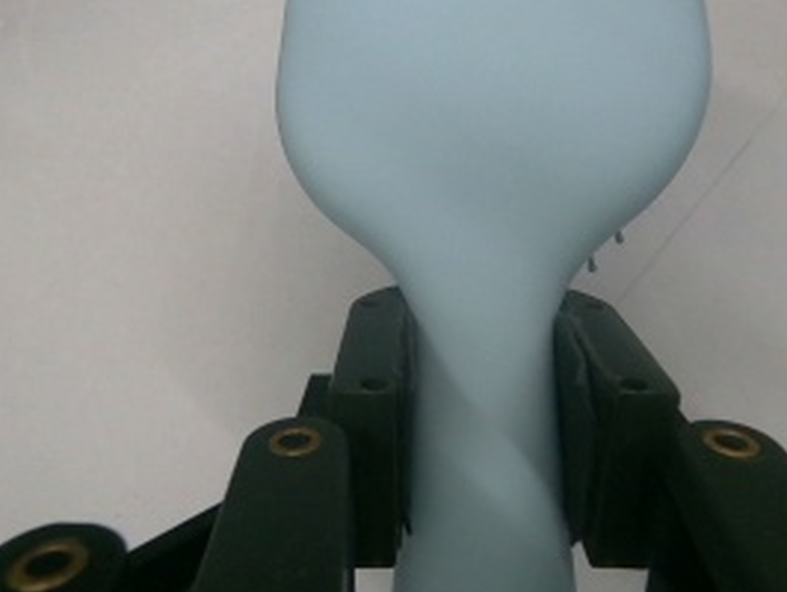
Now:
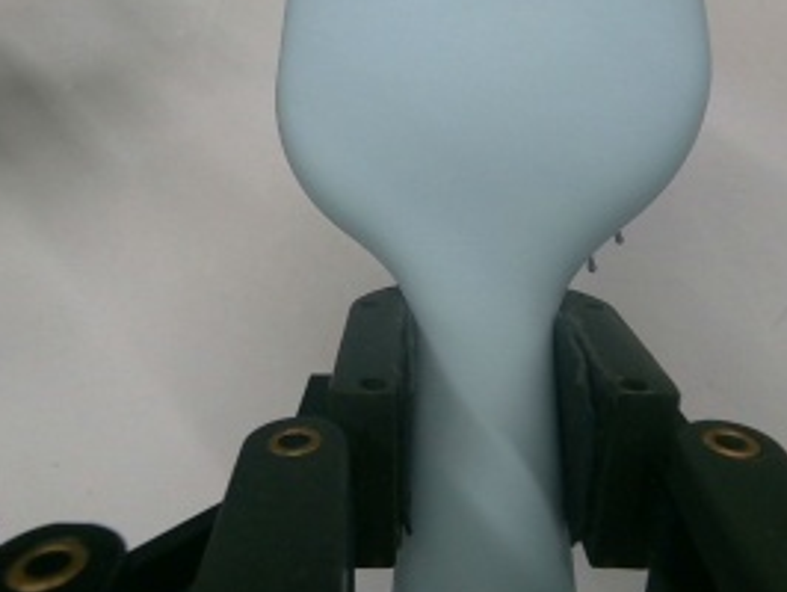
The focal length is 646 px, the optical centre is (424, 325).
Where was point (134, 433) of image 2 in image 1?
out of view
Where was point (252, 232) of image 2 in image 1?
[79, 247]
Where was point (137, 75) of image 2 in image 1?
out of view
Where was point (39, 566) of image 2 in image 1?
on the gripper
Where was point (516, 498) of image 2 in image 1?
moved
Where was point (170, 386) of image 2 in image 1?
out of view
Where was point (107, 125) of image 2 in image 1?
out of view
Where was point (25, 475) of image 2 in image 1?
out of view
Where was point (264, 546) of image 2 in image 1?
on the gripper
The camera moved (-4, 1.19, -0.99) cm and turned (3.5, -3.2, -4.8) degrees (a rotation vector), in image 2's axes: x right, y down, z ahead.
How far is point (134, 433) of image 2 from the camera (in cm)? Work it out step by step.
Same point in image 1: out of view, so can't triangulate
Depth ≈ 20.2 cm
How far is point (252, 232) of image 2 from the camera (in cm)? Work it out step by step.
Same point in image 1: (79, 247)
Lens distortion: small
With the camera's turn undone = (79, 247) rotated by (-3.5, 3.2, 4.8) degrees = (132, 262)
Shift in x = 132 − 252 = -120 px
Pixels from centre = 132 − 424 = -292 px
Depth = (focal length × move right − pixels from centre × move ahead) / shift = (646 × (-4) − (-292) × (-0.99)) / (-120) = (-2584 − 289.08) / (-120) = -2873.08 / (-120) = 23.9 cm
